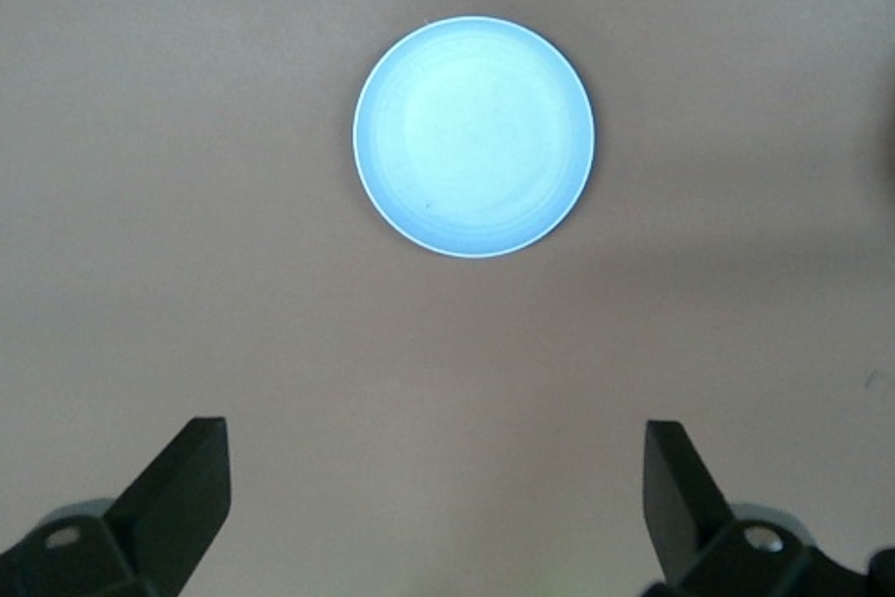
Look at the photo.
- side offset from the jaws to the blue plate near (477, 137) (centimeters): 0.7 to the right
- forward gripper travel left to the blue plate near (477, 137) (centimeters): 44.2
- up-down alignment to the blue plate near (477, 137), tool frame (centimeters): 7.3 up
